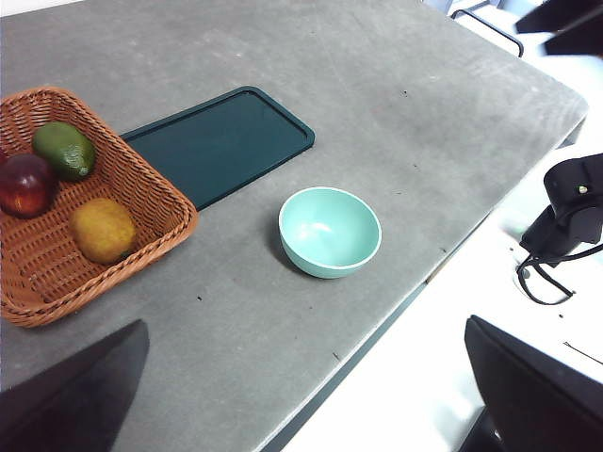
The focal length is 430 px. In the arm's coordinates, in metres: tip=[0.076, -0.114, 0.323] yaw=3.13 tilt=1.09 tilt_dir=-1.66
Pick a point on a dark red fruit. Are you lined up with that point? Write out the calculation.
Dark red fruit: at (25, 185)
Spot straight below the gripper: below the picture
Error right in the picture: about -0.259 m
Error up in the picture: about 0.264 m
Picture right, in the arm's axes = (cos(yaw), sin(yaw)) = (cos(3.13), sin(3.13)) = (-1.000, 0.012)
Picture up, in the arm's axes = (-sin(yaw), cos(yaw)) = (-0.012, -1.000)
Move = error right * picture right + error up * picture up = -0.259 * (-1.000, 0.012) + 0.264 * (-0.012, -1.000) = (0.256, -0.267) m
Goal = tip + move = (0.076, -0.114) + (0.256, -0.267) = (0.332, -0.381) m
Length of the move = sqrt(0.256^2 + (-0.267)^2) = 0.370 m
Lined up (within 0.02 m)? 0.370 >= 0.02, so no
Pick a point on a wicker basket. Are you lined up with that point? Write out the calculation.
Wicker basket: at (161, 193)
Spot straight below the gripper: below the picture
Error right in the picture: about -0.128 m
Error up in the picture: about 0.277 m
Picture right, in the arm's axes = (cos(yaw), sin(yaw)) = (cos(3.13), sin(3.13)) = (-1.000, 0.012)
Picture up, in the arm's axes = (-sin(yaw), cos(yaw)) = (-0.012, -1.000)
Move = error right * picture right + error up * picture up = -0.128 * (-1.000, 0.012) + 0.277 * (-0.012, -1.000) = (0.125, -0.279) m
Goal = tip + move = (0.076, -0.114) + (0.125, -0.279) = (0.201, -0.393) m
Length of the move = sqrt(0.125^2 + (-0.279)^2) = 0.306 m
Lined up (within 0.02 m)? 0.306 >= 0.02, so no
